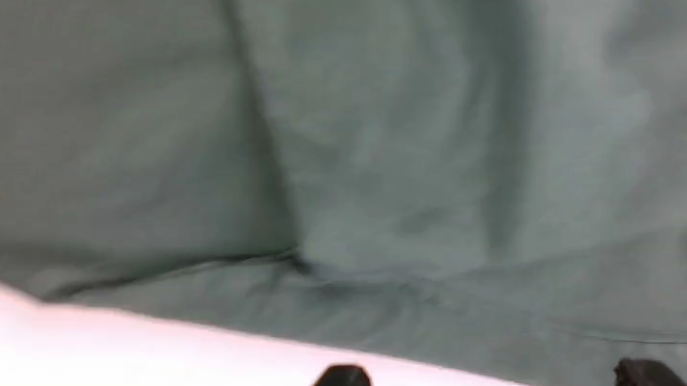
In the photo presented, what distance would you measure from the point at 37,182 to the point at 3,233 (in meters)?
0.024

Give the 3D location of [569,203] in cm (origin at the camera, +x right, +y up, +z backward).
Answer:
(7.7, -0.4, -29.0)

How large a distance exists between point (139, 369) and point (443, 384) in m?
0.114

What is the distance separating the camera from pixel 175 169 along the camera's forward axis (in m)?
0.321

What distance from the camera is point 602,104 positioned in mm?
286

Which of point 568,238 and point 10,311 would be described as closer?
point 568,238

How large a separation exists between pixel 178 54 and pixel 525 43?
0.123 meters

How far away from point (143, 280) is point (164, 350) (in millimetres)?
29

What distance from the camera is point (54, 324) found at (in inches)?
13.57

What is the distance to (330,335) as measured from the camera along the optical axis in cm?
31.3

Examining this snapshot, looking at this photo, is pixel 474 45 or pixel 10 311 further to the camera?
pixel 10 311

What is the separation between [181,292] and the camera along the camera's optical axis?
0.320 m

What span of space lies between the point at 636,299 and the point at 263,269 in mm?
131

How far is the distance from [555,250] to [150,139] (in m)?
0.149

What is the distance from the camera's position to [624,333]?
0.952ft

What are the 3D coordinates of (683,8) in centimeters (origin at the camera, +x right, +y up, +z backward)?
(11.4, 6.2, -28.0)

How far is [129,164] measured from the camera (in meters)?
0.325

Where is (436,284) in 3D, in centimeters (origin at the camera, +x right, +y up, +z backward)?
(3.2, -3.2, -30.2)

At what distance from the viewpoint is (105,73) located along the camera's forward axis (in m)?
0.326

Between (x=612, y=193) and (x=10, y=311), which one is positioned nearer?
(x=612, y=193)

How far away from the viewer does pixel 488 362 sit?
0.303 meters
